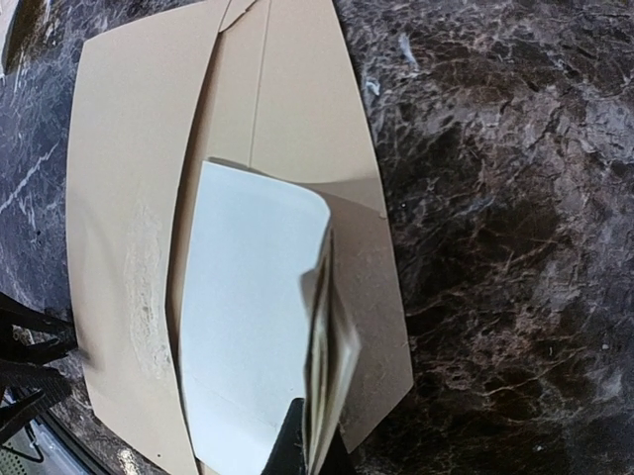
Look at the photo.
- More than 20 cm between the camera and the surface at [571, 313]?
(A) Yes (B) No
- B
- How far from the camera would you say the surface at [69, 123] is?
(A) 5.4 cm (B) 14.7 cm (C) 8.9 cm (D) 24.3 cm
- B
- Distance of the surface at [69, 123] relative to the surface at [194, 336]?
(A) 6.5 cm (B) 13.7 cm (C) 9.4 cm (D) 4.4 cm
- B
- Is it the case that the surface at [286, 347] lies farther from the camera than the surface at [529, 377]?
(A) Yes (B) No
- A
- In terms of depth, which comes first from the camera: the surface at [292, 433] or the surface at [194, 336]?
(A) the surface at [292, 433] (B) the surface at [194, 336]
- A
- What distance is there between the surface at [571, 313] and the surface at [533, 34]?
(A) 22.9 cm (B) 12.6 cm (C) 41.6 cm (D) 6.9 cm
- D
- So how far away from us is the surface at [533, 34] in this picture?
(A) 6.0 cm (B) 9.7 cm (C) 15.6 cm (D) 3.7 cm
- A
